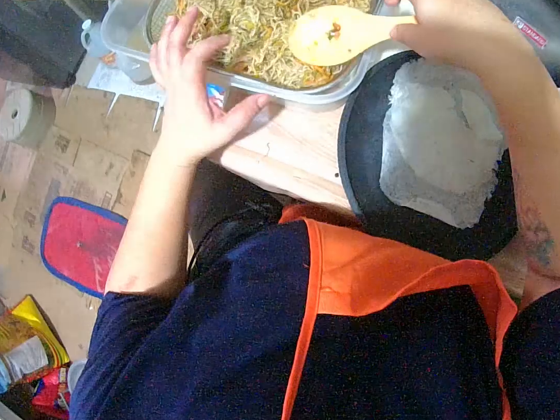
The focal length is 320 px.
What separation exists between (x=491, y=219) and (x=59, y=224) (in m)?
1.29

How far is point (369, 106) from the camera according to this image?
1.221ft

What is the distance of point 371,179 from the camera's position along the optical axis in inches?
14.92

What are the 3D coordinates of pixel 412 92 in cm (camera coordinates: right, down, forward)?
(16.8, -15.5, 37.0)

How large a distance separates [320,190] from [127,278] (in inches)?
9.83

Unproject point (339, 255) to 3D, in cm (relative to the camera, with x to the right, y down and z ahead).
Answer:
(5.2, 3.9, 27.7)

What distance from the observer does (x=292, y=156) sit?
1.286 ft

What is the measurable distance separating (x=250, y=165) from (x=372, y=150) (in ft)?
0.50

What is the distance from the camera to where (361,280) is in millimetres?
250

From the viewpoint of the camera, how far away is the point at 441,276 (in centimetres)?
22.2

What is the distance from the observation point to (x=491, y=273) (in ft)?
0.69

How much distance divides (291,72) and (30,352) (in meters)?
1.16

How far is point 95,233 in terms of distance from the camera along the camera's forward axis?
1.00 metres

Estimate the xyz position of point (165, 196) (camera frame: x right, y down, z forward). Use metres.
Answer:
(-0.116, -0.015, 0.312)

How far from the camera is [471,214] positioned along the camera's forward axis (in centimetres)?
37.6

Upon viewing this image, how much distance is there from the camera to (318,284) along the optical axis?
0.813 feet

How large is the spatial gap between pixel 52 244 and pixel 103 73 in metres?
0.67
